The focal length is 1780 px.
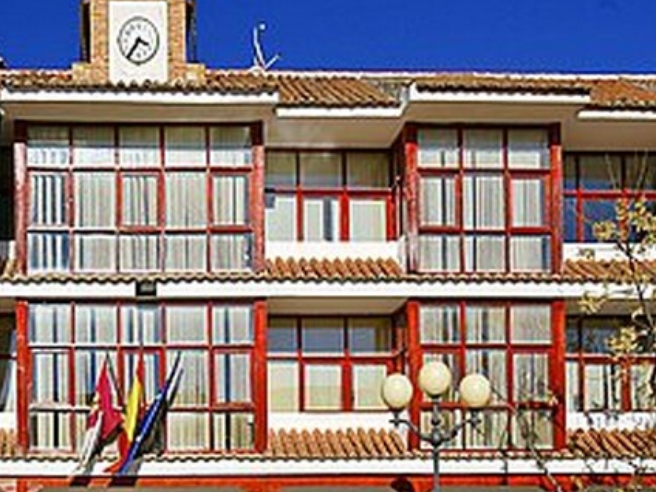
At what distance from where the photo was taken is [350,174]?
1251 inches

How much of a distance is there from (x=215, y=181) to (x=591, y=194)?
7.26m

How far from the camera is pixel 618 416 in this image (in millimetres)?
31239

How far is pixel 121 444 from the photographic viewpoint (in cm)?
2847

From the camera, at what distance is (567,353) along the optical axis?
31876mm

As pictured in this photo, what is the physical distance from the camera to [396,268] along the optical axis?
101ft

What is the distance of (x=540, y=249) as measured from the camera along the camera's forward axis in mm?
30305

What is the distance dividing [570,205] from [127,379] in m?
8.88

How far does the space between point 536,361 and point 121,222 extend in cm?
727

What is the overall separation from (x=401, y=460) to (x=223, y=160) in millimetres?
5740

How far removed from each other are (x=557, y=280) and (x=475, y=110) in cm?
312

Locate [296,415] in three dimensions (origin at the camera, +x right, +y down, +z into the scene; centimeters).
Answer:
(-55, 293, 3092)

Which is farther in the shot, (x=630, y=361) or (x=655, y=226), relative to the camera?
(x=630, y=361)

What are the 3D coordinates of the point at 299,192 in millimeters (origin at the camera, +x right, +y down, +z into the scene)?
(-506, -941, 31579)

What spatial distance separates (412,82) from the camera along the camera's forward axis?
3010 centimetres

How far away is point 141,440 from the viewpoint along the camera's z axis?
93.5 feet

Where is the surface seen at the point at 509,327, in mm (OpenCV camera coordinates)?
(3000, 1350, 30096)

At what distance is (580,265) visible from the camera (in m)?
31.3

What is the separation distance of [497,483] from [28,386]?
7795mm
